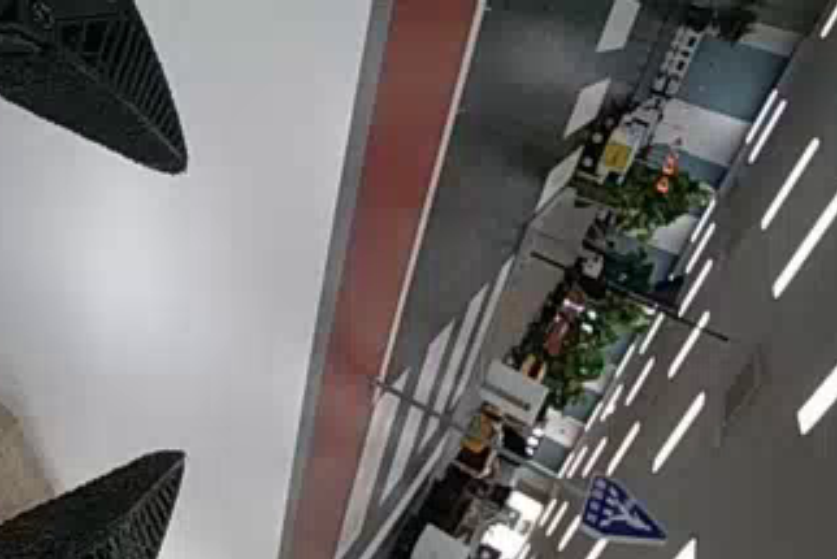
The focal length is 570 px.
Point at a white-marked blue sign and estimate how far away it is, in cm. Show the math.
Location: (619, 521)
Opposite edges: (586, 502), (657, 526)
Apparent size = sqrt((657 - 586)**2 + (526 - 502)**2) = 75 px
True size ~ 43.5 cm
Depth = focal length * true size / apparent size = 570 * 43.5 / 75 = 330.6 cm
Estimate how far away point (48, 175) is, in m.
0.280
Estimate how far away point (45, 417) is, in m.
0.346
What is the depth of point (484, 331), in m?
6.873
